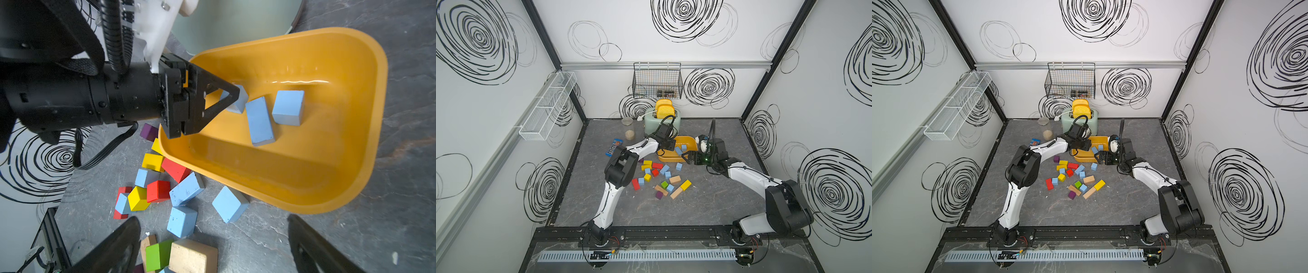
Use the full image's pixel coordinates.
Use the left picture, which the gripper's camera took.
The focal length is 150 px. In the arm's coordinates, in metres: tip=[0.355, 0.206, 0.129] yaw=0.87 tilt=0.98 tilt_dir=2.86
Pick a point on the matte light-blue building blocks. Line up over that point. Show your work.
Matte light-blue building blocks: pixel (289, 107)
Going straight down, the gripper lands at: (263, 214)
Error right in the picture ≈ 0.051 m
Error up in the picture ≈ 0.107 m
Picture right, in the arm's axes = (cos(yaw), sin(yaw)) = (cos(0.87), sin(0.87)) = (0.645, 0.764)
Picture up, in the arm's axes = (-sin(yaw), cos(yaw)) = (-0.764, 0.645)
Move = error right × picture right + error up × picture up = 0.051 × (0.645, 0.764) + 0.107 × (-0.764, 0.645) = (-0.049, 0.108) m
Goal = tip + move = (0.355, 0.206) + (-0.049, 0.108) = (0.306, 0.314) m
Distance to move = √((-0.049)² + 0.108²) = 0.119 m
Lined up to begin with (within 0.02 m)? 0.119 ≥ 0.02, so no
